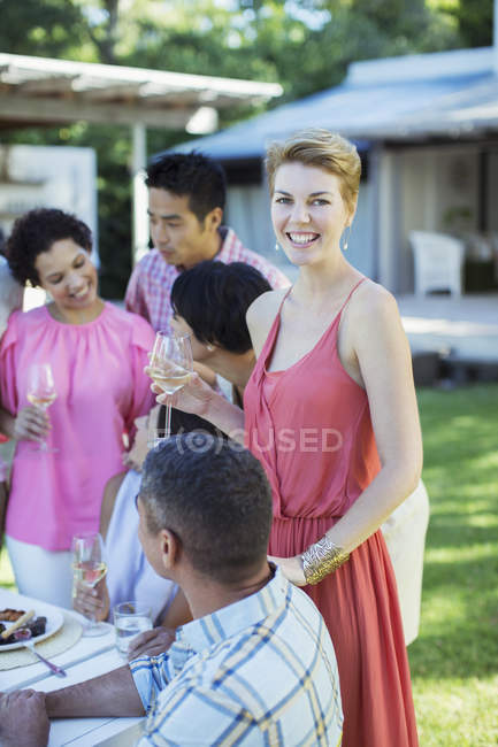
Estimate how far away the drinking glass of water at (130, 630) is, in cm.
235.4
